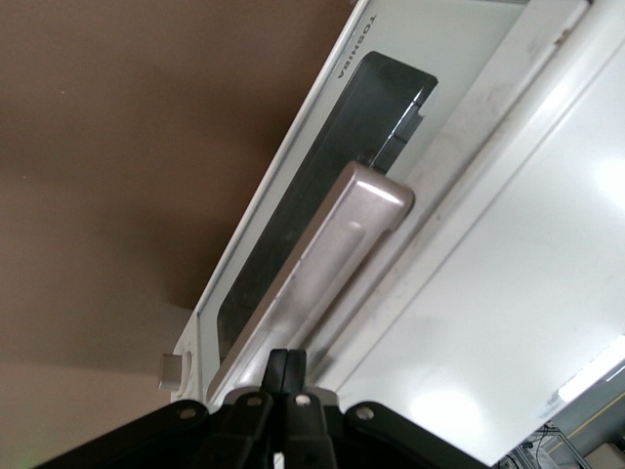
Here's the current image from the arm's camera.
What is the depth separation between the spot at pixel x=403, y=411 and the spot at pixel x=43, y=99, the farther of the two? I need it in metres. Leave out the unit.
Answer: 0.055
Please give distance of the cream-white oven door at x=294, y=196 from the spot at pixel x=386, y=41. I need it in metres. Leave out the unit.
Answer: 0.106
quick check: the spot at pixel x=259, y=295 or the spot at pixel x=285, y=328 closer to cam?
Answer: spot at pixel x=285, y=328
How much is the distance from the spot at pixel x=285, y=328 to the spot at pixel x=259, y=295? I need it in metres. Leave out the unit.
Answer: 0.081
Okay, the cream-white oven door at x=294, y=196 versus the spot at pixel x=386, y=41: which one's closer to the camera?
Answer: spot at pixel x=386, y=41
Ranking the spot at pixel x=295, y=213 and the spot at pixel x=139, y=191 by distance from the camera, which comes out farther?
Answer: spot at pixel x=139, y=191
